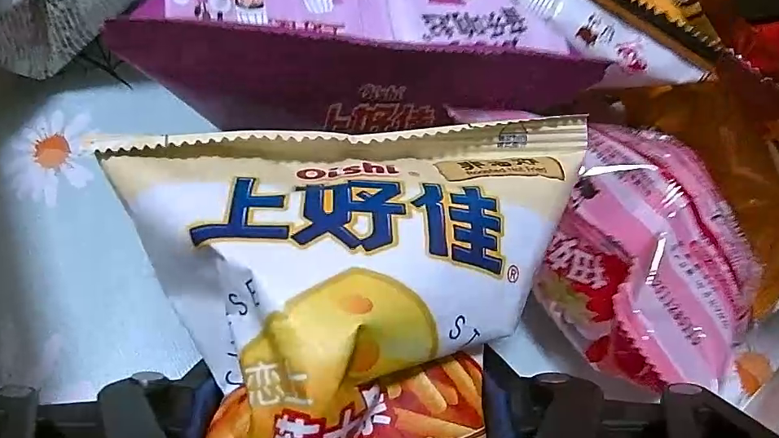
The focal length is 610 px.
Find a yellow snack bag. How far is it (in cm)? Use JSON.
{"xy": [321, 265], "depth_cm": 10.5}
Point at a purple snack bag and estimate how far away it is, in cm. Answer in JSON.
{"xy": [334, 18], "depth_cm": 12.6}
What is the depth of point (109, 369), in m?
0.161
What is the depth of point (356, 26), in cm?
12.7
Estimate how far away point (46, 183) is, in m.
0.187
